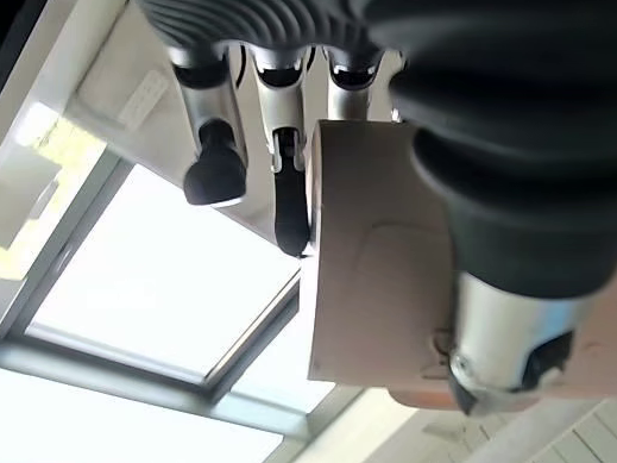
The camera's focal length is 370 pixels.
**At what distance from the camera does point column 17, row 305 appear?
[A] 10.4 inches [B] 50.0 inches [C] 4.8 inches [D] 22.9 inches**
[B] 50.0 inches

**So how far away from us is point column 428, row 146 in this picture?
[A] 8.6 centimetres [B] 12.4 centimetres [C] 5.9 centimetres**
[C] 5.9 centimetres

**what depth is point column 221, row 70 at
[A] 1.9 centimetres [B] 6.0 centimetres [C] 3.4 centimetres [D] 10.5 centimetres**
[D] 10.5 centimetres

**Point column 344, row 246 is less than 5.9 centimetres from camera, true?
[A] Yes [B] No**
[B] No

